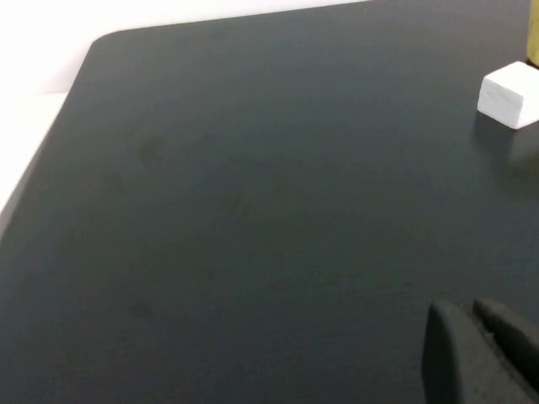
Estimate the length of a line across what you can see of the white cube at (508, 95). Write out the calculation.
Actual size ~ 4.4 cm
Edge pixels: (508, 66), (508, 126)
Size in the image = 126 - 66 = 60 px
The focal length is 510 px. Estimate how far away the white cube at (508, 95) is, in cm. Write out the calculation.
Distance = focal length * actual size / size in the image = 510 * 4.4 / 60 = 37.4 cm
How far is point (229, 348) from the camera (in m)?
0.236
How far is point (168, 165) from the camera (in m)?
0.356
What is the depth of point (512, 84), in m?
0.346
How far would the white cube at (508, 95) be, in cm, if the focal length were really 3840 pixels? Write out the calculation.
Distance = focal length * actual size / size in the image = 3840 * 4.4 / 60 = 281.6 cm
